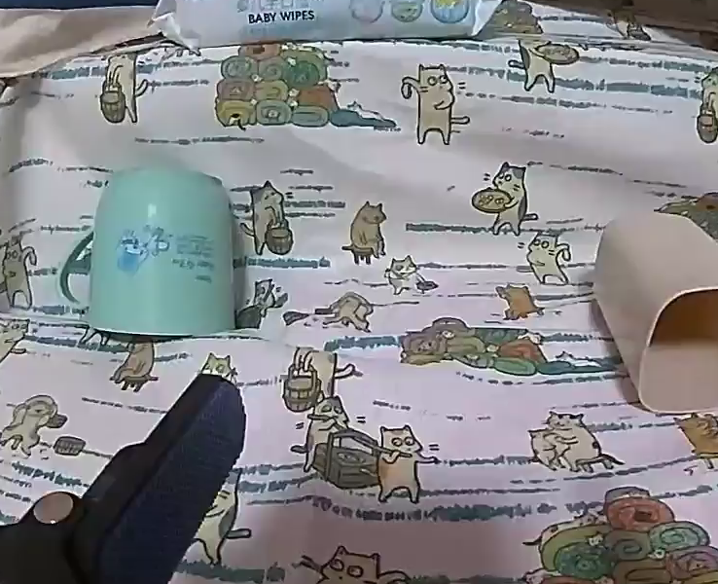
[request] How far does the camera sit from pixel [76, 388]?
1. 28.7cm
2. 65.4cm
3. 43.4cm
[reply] 1. 28.7cm
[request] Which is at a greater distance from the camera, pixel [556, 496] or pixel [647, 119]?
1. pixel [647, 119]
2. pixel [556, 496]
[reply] 1. pixel [647, 119]
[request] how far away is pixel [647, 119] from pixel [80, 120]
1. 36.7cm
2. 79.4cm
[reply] 1. 36.7cm
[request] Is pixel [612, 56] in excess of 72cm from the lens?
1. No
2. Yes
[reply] 1. No
